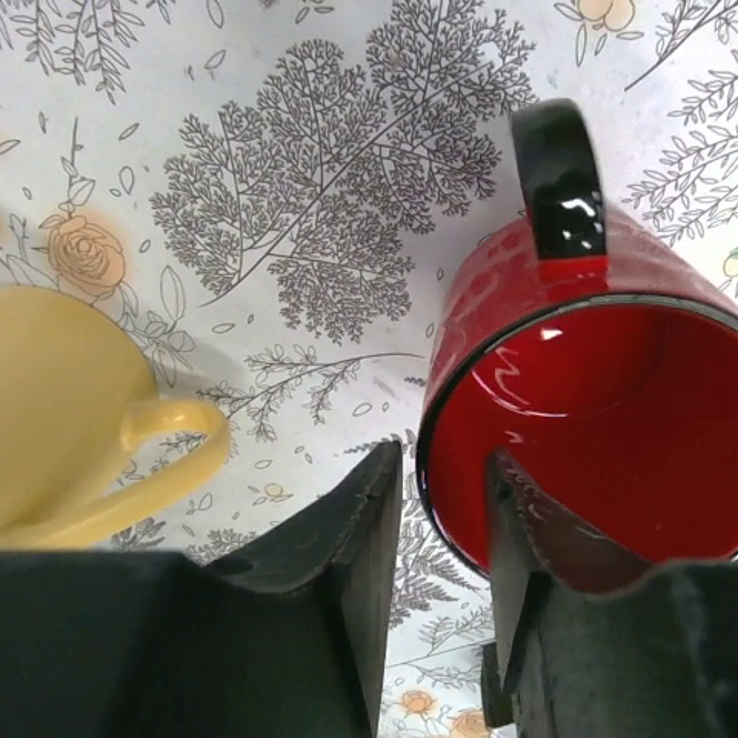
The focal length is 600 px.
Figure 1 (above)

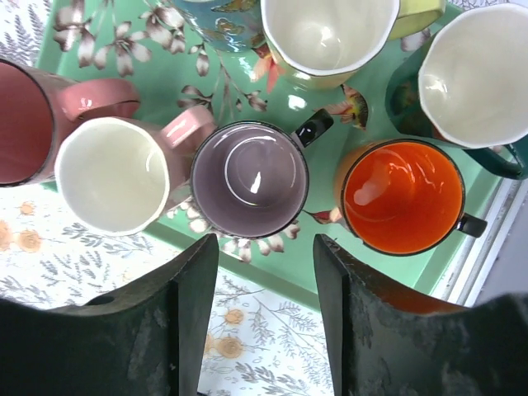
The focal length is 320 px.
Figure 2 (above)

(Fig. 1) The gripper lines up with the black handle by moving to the right.
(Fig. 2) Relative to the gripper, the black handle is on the right.
